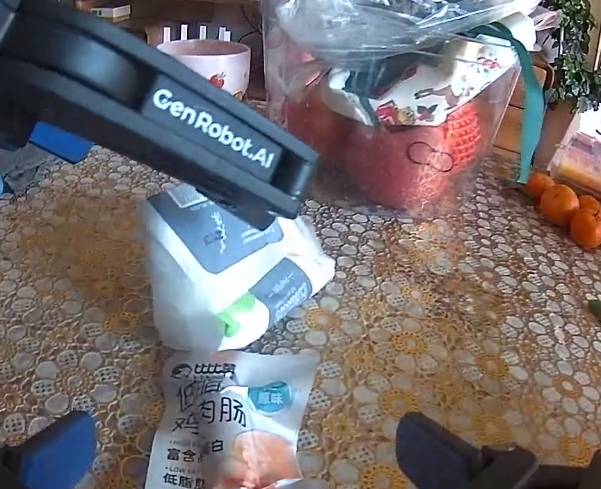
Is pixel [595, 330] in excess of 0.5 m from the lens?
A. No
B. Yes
A. No
